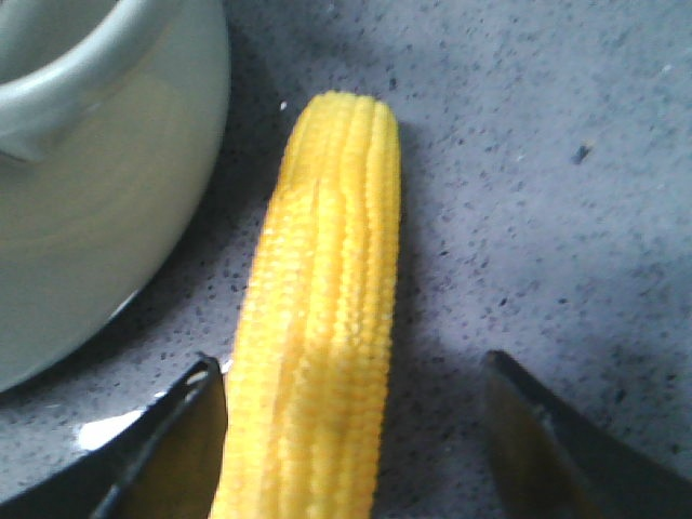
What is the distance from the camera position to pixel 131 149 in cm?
14.9

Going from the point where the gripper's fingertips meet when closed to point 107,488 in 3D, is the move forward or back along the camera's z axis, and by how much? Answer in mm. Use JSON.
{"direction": "back", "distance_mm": 48}

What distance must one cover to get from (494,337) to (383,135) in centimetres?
8.2

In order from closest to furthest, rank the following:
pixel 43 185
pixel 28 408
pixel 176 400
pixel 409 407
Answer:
1. pixel 176 400
2. pixel 43 185
3. pixel 409 407
4. pixel 28 408

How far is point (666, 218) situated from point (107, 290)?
19.4 cm

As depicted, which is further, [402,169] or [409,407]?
[402,169]

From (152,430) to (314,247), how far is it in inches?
3.39

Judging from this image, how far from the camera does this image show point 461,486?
0.585ft

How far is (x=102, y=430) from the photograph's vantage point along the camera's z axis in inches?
7.88

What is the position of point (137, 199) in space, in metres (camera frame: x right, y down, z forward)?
(-0.064, -0.015, 0.160)

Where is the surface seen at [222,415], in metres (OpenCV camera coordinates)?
(-0.026, 0.034, 0.107)

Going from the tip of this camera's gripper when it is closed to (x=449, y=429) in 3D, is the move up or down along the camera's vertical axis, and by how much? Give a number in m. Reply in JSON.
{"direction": "down", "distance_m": 0.031}

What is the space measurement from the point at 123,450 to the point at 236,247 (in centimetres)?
13.9

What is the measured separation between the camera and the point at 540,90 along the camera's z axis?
8.37 inches

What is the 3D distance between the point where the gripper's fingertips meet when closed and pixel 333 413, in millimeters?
36

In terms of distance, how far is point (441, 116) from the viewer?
0.22 meters

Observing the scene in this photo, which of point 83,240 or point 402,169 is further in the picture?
point 402,169

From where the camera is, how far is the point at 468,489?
0.18 metres

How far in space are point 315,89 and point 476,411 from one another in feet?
0.48

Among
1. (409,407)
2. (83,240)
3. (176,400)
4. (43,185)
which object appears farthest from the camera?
(409,407)

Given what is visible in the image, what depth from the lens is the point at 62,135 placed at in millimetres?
115

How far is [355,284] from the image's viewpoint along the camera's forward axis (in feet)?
0.53

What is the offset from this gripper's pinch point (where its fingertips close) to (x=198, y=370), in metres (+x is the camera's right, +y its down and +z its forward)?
(-0.031, -0.007, -0.011)

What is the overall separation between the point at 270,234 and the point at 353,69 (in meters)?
0.10

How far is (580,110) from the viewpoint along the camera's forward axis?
208mm

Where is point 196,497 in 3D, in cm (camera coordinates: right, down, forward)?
(-2.7, 4.3, 9.3)

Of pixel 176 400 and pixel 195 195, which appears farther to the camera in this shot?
pixel 195 195
